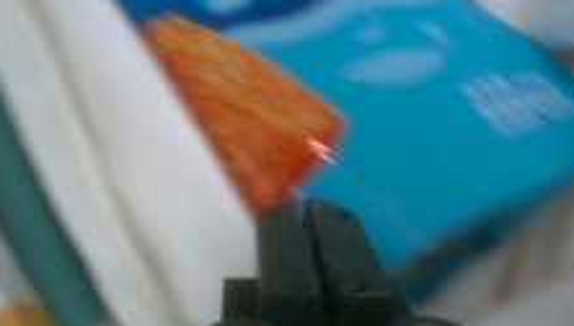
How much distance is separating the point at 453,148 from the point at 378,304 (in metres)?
0.075

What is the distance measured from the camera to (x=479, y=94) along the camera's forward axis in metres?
0.157

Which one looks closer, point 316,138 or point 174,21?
point 316,138

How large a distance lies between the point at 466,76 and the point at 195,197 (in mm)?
86

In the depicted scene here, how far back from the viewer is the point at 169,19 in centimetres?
17.2

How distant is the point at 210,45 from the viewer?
0.534 ft

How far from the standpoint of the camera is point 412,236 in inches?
4.92

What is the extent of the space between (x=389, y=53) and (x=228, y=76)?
0.151 ft

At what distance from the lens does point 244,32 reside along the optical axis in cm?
16.6

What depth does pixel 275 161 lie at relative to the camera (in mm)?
138

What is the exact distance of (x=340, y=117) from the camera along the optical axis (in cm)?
14.5

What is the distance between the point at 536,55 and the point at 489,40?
0.049 feet

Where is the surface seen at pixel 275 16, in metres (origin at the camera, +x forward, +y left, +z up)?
(0.170, 0.004, 0.043)

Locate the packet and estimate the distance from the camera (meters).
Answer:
[456, 65], 0.163 meters

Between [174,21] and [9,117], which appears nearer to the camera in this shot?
[9,117]

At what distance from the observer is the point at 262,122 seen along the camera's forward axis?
0.473ft

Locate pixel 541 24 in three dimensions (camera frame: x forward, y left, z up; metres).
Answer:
(0.191, -0.082, 0.044)

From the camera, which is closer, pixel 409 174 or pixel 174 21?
pixel 409 174
